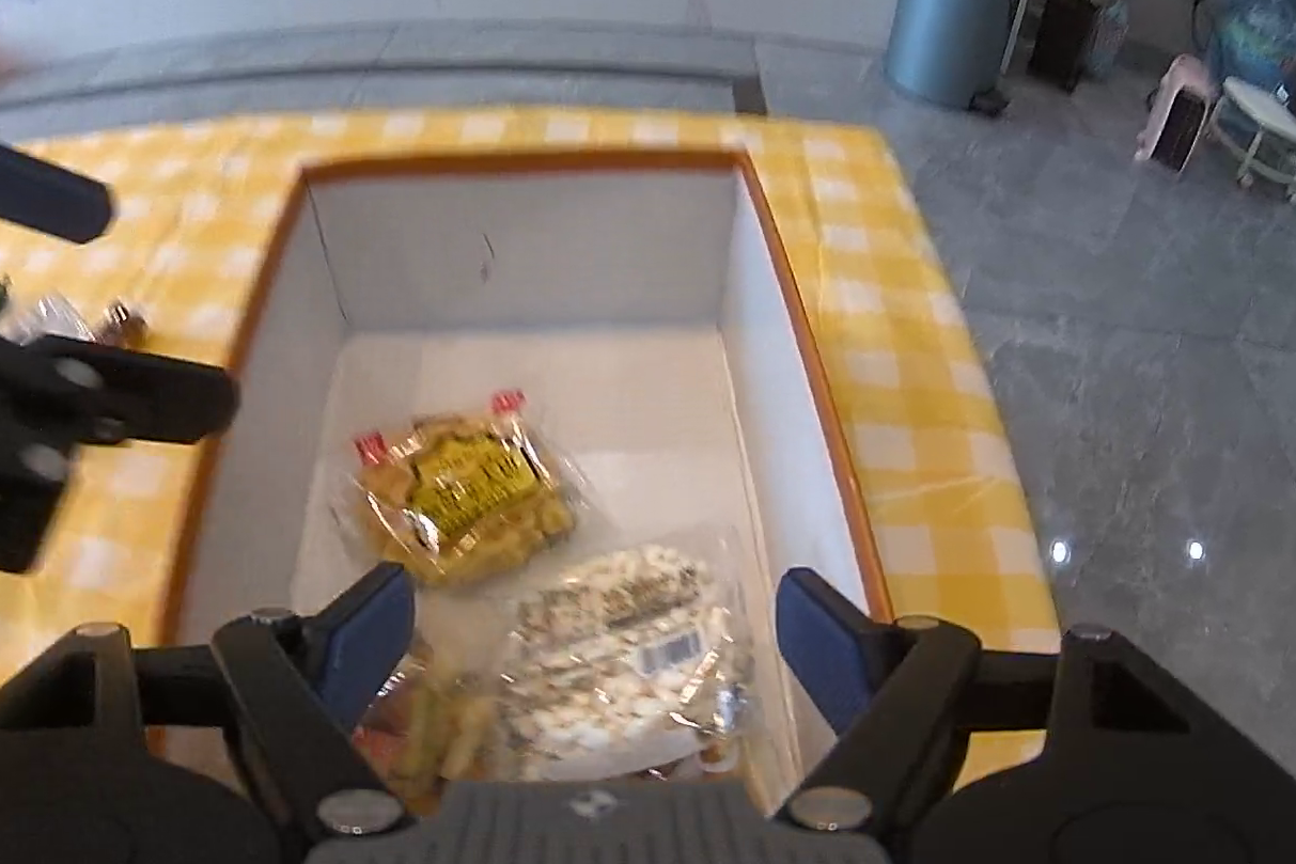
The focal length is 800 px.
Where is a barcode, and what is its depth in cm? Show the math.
Location: (677, 650)
Endpoints: (634, 667), (703, 642)
Apparent size = √((703 − 634)² + (667 − 642)²) = 73 px
Actual size ≈ 2.1 cm
Depth = focal length × actual size ÷ apparent size = 800 × 2.1 ÷ 73 = 23.0 cm
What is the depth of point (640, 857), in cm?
5.2
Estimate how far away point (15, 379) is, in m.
0.103
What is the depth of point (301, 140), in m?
0.561
